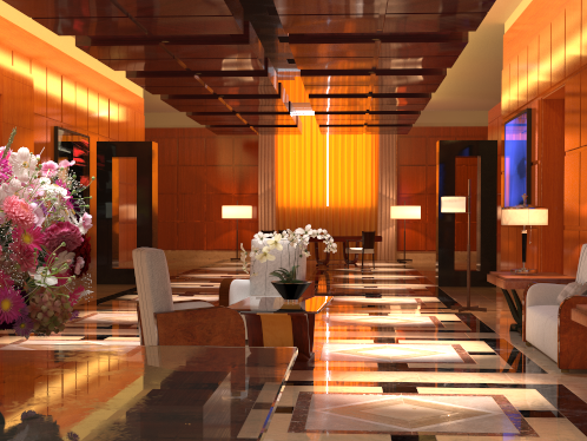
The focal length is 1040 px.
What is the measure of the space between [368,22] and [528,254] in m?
4.08

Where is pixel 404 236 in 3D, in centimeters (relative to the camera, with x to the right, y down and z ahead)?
(307, 44, 2885)

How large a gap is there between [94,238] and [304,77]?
5400 mm

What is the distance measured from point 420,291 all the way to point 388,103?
4220 mm

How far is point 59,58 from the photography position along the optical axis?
16567 millimetres

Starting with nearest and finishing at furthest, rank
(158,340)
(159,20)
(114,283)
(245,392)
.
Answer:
(245,392) < (158,340) < (159,20) < (114,283)

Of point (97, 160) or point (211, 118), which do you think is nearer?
point (97, 160)

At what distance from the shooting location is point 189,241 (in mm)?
29751

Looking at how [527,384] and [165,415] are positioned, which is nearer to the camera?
[165,415]

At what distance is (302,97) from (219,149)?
178 inches

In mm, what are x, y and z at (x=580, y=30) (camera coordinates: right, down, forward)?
(2895, -1920, 10642)

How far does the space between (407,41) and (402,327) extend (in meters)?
3.63

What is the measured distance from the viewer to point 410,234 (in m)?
29.4

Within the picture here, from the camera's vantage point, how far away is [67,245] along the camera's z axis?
253cm

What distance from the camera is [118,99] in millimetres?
20761

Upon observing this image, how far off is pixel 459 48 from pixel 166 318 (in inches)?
308

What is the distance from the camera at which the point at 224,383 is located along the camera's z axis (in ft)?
8.46

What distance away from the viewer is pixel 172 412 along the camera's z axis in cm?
219

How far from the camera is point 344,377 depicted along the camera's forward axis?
7577 mm

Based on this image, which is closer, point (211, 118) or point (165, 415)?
point (165, 415)

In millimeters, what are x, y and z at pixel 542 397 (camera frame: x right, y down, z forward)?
(1612, 1148, 6768)

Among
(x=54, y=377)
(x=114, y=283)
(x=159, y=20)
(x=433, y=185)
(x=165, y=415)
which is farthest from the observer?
(x=433, y=185)

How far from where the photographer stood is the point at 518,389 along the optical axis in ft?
23.3
